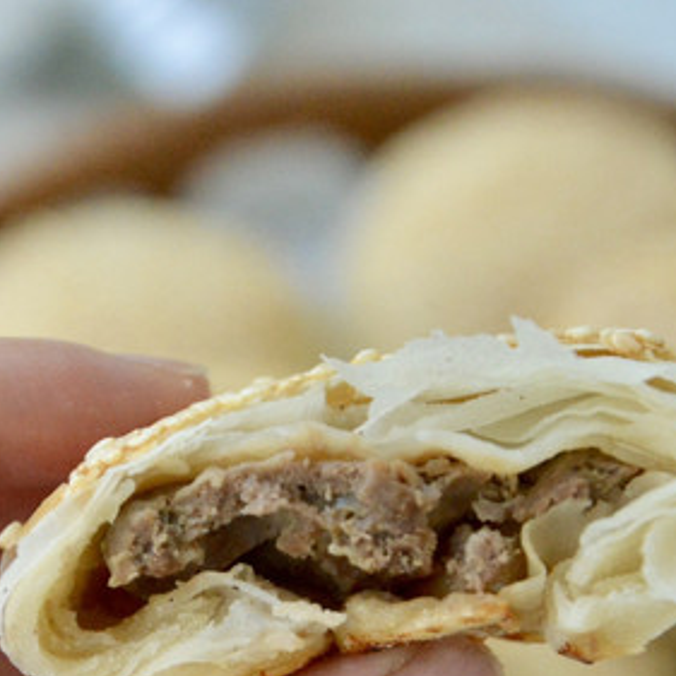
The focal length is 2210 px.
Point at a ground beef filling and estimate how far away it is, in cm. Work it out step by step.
Location: (352, 523)
Opposite edges: (102, 542), (617, 499)
Size in the image = sqrt((617 - 102)^2 + (542 - 499)^2) = 517 px
Physical size: about 5.0 cm
Distance from the camera = focal length * physical size / size in the image = 2210 * 5.0 / 517 = 21.4 cm
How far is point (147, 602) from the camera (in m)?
0.217
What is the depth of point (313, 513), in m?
0.214
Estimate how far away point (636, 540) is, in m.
0.210
